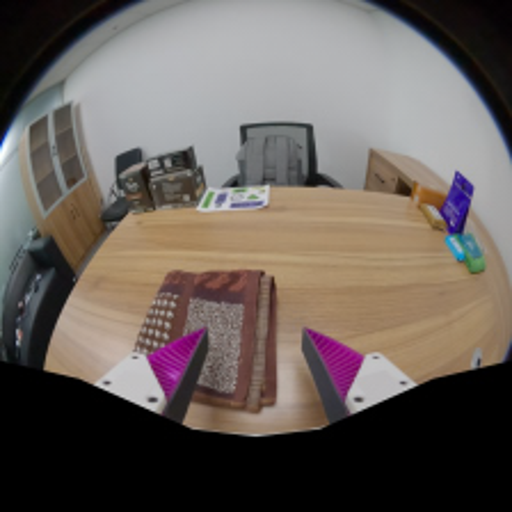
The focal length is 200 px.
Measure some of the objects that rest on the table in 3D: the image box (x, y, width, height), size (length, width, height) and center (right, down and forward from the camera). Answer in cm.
- brown folded cloth: [135, 270, 142, 141], [17.6, 17.2, 5.5], [-6.3, 10.4, 23.5] cm

